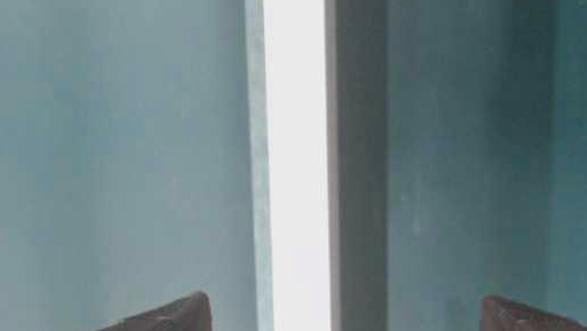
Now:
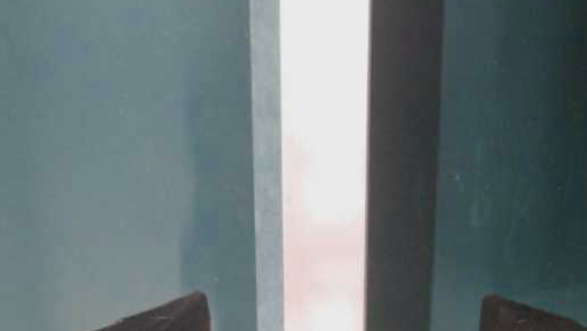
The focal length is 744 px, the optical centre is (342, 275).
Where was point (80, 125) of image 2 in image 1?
[121, 162]
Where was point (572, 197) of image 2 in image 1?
[490, 217]
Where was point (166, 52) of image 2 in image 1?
[186, 108]
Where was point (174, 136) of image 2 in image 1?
[191, 171]
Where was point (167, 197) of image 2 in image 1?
[185, 217]
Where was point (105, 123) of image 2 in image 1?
[140, 161]
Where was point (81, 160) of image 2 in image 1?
[121, 189]
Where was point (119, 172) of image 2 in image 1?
[149, 198]
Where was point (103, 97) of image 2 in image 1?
[138, 142]
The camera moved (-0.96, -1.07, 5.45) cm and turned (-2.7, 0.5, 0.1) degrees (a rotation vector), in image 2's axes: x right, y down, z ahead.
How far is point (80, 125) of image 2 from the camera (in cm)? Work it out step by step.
In image 1: (121, 162)
Lens distortion: small
With the camera's turn undone = (121, 162) rotated by (2.7, -0.5, -0.1) degrees = (112, 126)
Disparity in x = 112 - 80 = 32 px
Pixels from centre = 112 - 342 = -230 px
Depth = (focal length × move right - pixels from centre × move ahead) / disparity = (744 × (-0.96) - (-230) × 5.45) / 32 = (-714.24 - (-1253.5)) / 32 = 539.26 / 32 = 16.9 cm
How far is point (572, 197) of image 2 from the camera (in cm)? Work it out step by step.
In image 1: (490, 217)
Lens distortion: small
With the camera's turn undone = (490, 217) rotated by (2.7, -0.5, -0.1) degrees = (484, 181)
Disparity in x = 484 - 572 = -88 px
Pixels from centre = 484 - 342 = 142 px
Depth = (focal length × move right - pixels from centre × move ahead) / disparity = (744 × (-0.96) - 142 × 5.45) / (-88) = (-714.24 - 773.9) / (-88) = -1488.14 / (-88) = 16.9 cm
